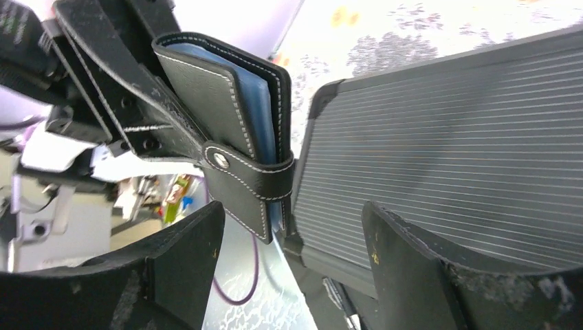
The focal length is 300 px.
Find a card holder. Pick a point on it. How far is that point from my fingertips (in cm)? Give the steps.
Where the fingertips would meet: at (292, 205), depth ≈ 14.9 cm
Card holder: at (232, 87), depth ≈ 10.9 cm
Ahead = object depth − fingertip depth = 10.9 − 14.9 = -4.0 cm
Right of the fingertips ≈ -2.2 cm
Down from the fingertips ≈ -4.8 cm
Distance = √(ahead² + right² + down²) = √((-4.0)² + (-2.2)² + (-4.8)²) = 6.6 cm
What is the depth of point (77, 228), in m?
2.166
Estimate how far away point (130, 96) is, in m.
0.192
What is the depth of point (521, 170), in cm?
18.1
